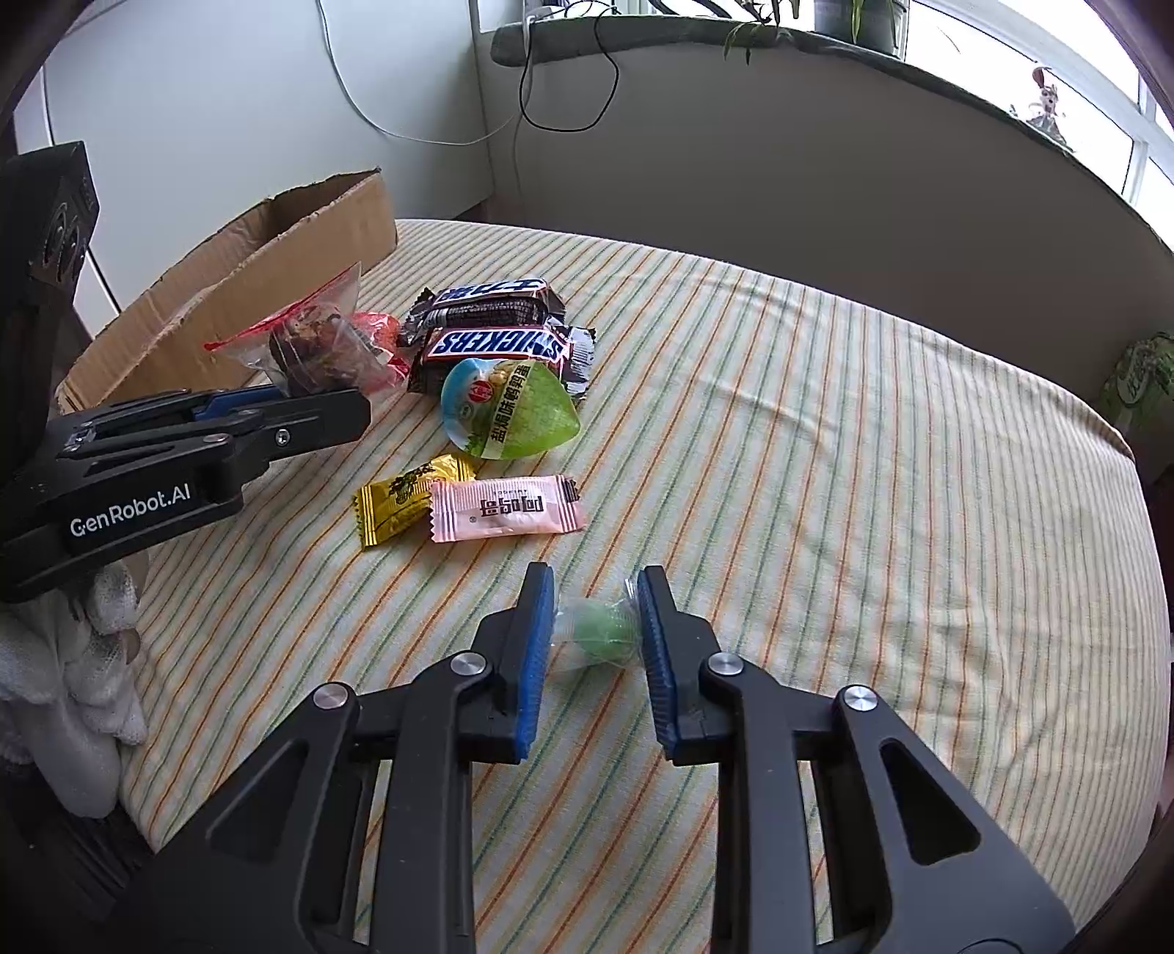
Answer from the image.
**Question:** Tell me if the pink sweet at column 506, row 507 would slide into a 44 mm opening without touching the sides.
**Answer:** yes

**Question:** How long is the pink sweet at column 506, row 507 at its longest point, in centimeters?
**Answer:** approximately 5.0 cm

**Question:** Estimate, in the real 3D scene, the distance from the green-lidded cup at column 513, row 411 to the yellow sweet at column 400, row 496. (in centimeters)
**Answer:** approximately 5.0 cm

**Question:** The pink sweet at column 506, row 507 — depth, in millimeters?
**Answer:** approximately 142 mm

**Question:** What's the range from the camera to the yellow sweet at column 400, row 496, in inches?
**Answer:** approximately 5.7 in

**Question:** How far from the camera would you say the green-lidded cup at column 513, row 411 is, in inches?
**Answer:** approximately 6.3 in

